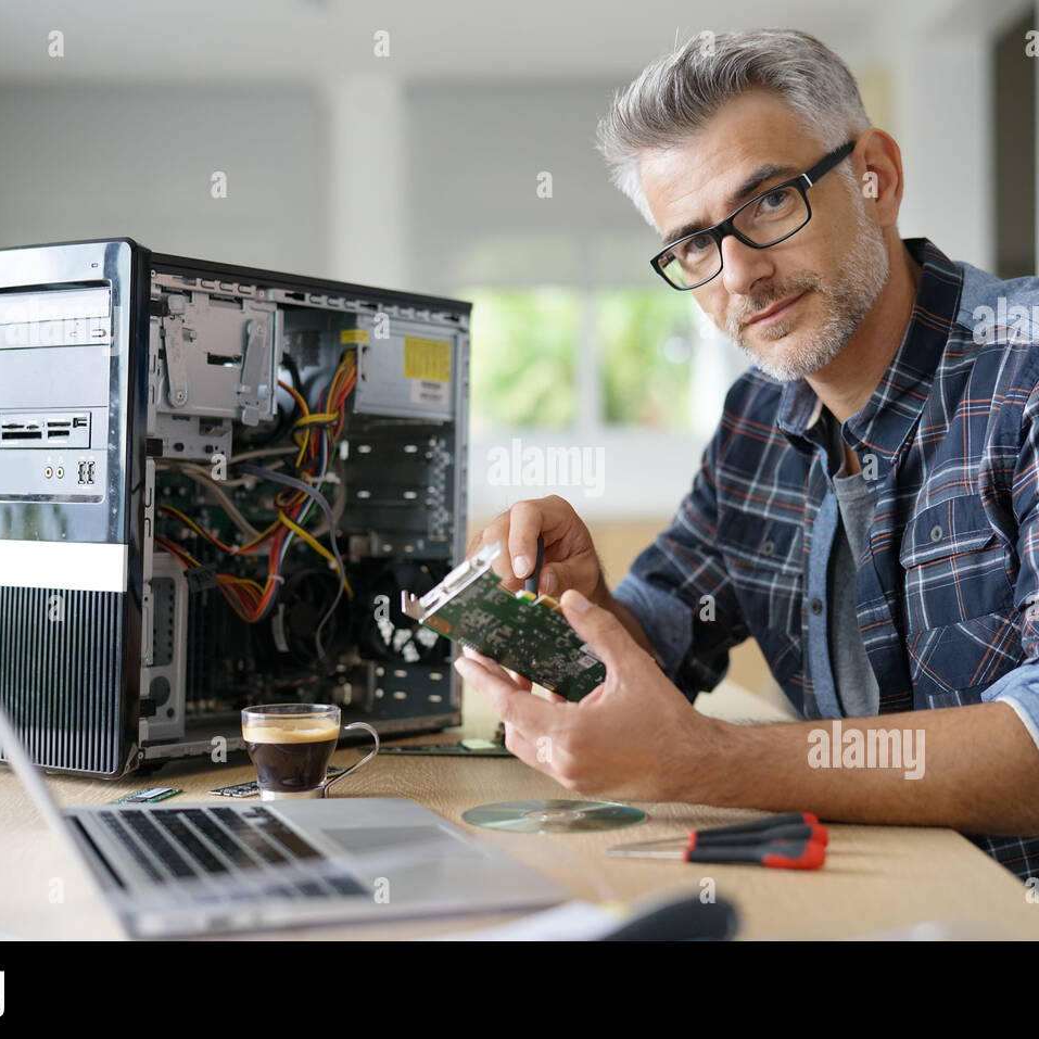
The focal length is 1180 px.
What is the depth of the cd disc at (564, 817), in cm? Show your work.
Opposite edges: (462, 815), (646, 815)
Actual size ≈ 15.4 cm
Size in the image = 646 - 462 = 184 px
Depth = focal length × actual size / size in the image = 1180 × 15.4 / 184 = 98.8 cm
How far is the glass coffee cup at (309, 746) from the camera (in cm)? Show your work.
Opposite edges: (244, 744), (379, 744)
Actual size ≈ 11.9 cm
Size in the image = 379 - 244 = 135 px
Depth = focal length × actual size / size in the image = 1180 × 11.9 / 135 = 104.0 cm
